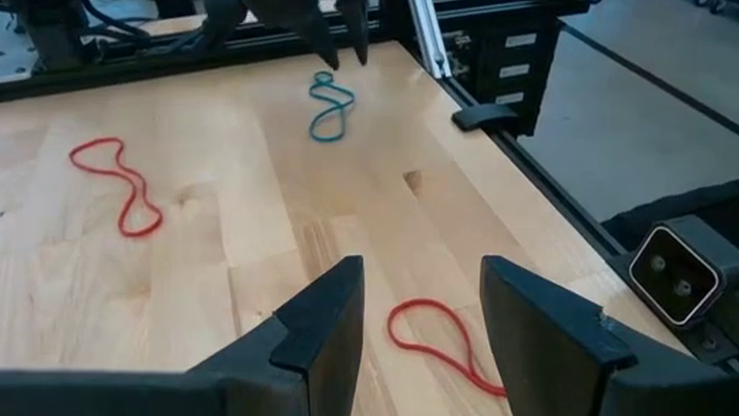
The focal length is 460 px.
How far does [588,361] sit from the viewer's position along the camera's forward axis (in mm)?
62

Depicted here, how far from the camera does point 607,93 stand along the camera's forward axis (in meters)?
2.050

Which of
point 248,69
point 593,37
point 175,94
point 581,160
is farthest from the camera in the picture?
point 593,37

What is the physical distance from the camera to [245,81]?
1.601ft

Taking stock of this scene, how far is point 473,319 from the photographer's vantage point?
0.868ft

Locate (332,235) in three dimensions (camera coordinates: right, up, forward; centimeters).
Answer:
(-2.5, -1.9, 31.8)

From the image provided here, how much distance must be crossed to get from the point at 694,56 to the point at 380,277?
108.85 inches

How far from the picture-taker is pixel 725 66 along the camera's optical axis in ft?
7.310

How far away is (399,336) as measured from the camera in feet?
0.845

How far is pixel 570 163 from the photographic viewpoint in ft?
5.445

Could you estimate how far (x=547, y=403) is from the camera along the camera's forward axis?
74 millimetres

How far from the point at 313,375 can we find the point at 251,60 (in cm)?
51.3

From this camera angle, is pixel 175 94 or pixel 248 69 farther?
pixel 248 69

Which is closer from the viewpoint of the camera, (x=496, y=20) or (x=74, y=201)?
(x=74, y=201)

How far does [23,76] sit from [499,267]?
0.536 m

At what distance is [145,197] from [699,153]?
1965 millimetres

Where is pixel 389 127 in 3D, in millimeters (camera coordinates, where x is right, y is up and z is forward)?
(18, 73, 418)

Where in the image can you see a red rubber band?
[443, 345]
